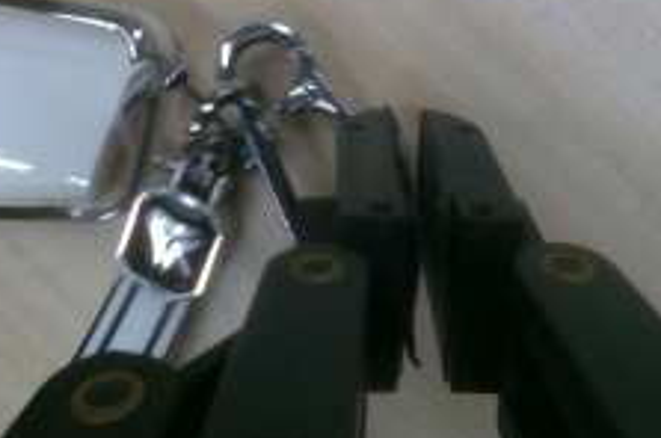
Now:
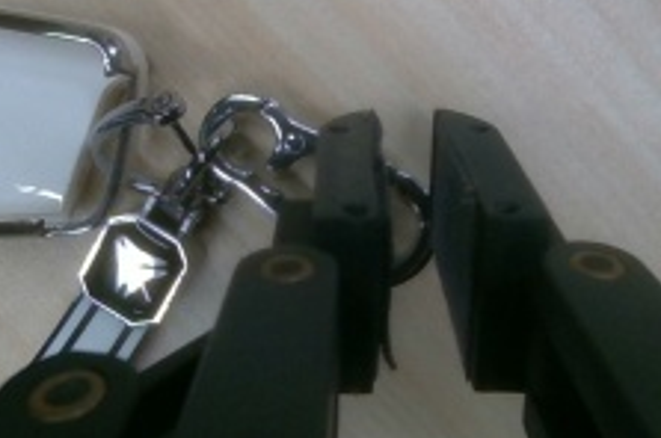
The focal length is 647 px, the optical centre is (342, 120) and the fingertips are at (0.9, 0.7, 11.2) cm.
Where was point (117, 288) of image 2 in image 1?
[154, 265]
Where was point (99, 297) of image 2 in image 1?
[140, 272]
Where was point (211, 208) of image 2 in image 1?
[241, 173]
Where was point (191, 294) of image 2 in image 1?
[230, 262]
